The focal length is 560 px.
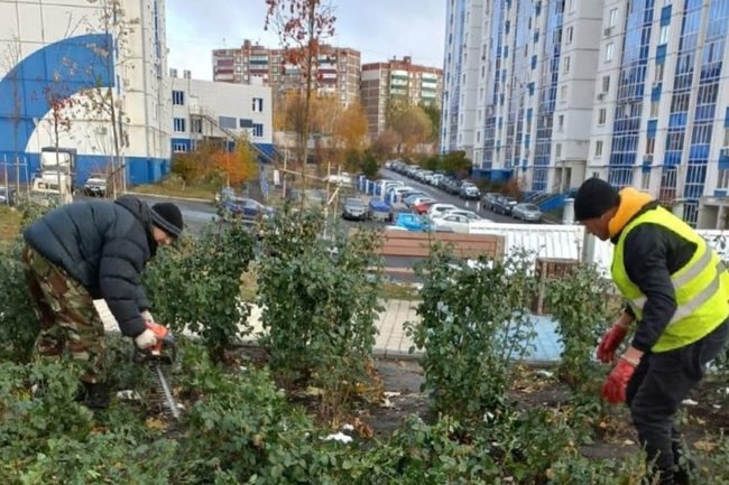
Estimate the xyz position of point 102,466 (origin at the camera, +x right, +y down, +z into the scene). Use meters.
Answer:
(-0.96, 0.82, 2.04)

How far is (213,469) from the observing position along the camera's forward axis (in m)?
2.37

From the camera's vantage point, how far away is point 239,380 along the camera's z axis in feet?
8.46

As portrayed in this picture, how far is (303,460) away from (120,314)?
1.39 meters

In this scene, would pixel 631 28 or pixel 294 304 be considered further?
pixel 631 28

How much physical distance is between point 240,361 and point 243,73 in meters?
79.9

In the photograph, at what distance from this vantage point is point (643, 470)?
6.79ft

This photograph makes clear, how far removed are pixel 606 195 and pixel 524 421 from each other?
3.79 feet

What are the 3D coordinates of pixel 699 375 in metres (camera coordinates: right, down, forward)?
(1.59, 0.63, 2.65)

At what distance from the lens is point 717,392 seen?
3996mm

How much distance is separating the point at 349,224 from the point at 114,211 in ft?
6.85

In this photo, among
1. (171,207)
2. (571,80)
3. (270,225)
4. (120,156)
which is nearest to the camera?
(171,207)

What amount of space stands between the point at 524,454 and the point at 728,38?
30.3 meters

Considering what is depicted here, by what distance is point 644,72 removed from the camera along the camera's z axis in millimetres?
31891

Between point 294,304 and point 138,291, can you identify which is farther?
point 294,304

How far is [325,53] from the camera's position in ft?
23.0

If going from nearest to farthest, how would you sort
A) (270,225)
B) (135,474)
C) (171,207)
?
(135,474) < (171,207) < (270,225)

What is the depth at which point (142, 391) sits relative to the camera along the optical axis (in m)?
3.52

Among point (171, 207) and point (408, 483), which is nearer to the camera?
point (408, 483)

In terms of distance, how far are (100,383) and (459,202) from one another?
4295 cm

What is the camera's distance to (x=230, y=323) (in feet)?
14.1

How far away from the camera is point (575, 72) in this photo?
37.8 m

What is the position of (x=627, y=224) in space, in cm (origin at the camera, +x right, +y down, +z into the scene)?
(122, -8, 259)
